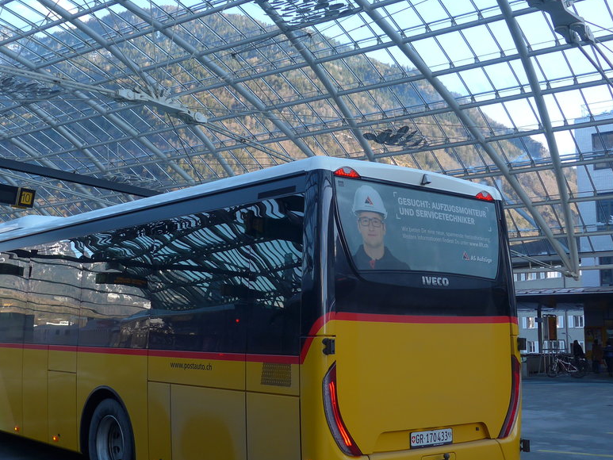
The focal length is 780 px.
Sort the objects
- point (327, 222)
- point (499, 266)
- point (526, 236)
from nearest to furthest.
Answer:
point (327, 222) → point (499, 266) → point (526, 236)

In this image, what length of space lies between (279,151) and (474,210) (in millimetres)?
29207

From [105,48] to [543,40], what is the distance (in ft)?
56.3

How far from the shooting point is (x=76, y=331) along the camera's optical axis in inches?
371

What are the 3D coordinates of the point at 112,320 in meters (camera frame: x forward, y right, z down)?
(8.80, -2.22, 1.03)

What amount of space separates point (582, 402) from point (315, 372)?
17969 millimetres

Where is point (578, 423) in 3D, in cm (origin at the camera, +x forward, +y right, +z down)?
(1634, 548, 390)

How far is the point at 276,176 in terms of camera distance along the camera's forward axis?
22.7ft

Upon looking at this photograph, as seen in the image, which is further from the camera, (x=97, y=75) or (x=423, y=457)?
(x=97, y=75)

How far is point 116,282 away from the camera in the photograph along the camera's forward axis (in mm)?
8807

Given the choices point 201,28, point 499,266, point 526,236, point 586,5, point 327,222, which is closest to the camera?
point 327,222

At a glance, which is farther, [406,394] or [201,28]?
[201,28]

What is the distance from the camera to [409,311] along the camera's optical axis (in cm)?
689

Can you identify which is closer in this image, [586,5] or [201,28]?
[586,5]

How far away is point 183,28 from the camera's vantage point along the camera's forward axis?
100 feet

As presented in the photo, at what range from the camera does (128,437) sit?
27.4ft

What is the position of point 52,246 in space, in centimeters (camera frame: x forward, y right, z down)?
(1022, -338, 22)

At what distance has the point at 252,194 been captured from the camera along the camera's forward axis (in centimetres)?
713

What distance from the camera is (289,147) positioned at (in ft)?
119

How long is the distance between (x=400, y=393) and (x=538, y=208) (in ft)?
100

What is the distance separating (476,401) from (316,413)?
1.89 metres

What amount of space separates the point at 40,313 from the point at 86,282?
4.39 feet

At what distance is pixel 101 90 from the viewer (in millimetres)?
25301
